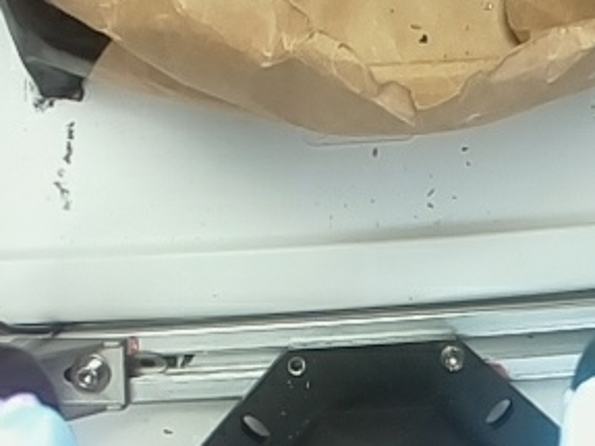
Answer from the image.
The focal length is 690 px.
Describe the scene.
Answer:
A crumpled brown paper item sits on a white surface scattered with small dark specks. Below it, a metal rail runs across the view, with a black plate and a metal bracket in front of it. Dark shapes with pale blue areas show at the lower left and right edges.
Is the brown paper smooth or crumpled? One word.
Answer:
Crumpled
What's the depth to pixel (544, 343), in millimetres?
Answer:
approximately 285 mm
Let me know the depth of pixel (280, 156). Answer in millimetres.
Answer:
approximately 285 mm
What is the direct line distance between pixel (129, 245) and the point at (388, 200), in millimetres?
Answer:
approximately 110 mm
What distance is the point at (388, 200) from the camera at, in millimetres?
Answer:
approximately 285 mm
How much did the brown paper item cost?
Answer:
Can't tell from the photo.
